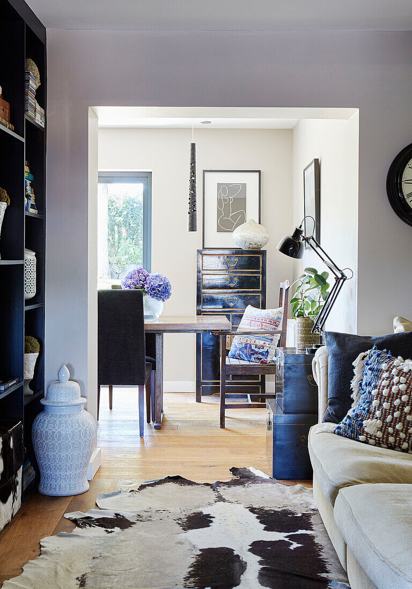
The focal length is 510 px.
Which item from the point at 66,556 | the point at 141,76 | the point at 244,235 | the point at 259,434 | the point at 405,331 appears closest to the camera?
the point at 66,556

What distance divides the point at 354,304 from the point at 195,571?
1.65 metres

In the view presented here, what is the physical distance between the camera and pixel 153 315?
12.8ft

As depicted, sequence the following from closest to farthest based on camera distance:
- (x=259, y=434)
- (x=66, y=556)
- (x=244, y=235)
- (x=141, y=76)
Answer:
(x=66, y=556) → (x=141, y=76) → (x=259, y=434) → (x=244, y=235)

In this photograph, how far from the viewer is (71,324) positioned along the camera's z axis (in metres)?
2.82

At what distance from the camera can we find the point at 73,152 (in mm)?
2799

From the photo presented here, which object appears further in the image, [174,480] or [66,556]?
[174,480]

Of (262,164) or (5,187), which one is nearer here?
(5,187)

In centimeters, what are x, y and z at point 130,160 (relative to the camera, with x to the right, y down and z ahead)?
(-75, -133, 507)

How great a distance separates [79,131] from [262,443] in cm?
225

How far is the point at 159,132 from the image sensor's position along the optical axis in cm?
504

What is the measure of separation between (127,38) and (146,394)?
240 centimetres

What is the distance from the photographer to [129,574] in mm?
1825

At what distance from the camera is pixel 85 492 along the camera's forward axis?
2.63 meters

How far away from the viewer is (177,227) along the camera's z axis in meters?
5.07

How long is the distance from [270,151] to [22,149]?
3.09 m

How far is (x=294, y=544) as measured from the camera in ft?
6.68

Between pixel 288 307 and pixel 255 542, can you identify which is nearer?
pixel 255 542

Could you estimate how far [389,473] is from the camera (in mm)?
1742

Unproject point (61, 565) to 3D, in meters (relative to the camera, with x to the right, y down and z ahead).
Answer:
(-0.53, 1.00, 1.88)

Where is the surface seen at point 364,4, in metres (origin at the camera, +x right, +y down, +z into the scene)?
(0.77, -1.41, 2.48)

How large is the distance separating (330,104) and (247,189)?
7.47 ft

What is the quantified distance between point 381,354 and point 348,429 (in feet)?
1.13
